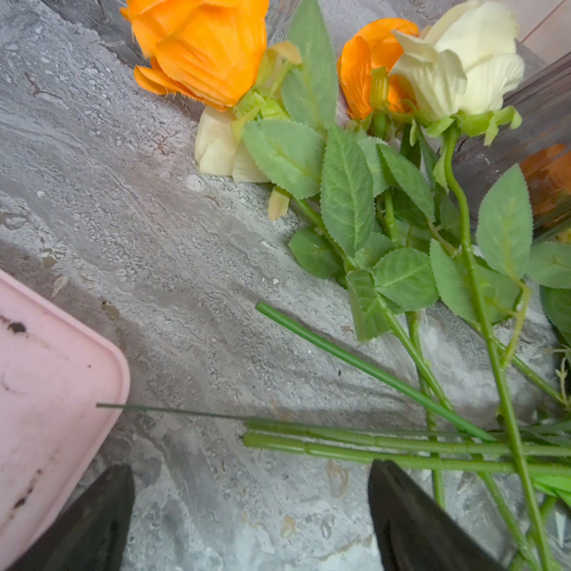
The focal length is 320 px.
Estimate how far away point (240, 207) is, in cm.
18.7
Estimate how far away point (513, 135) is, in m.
0.195
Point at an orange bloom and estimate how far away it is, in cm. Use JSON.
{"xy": [203, 40], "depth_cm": 12.0}
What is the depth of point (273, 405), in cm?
16.1
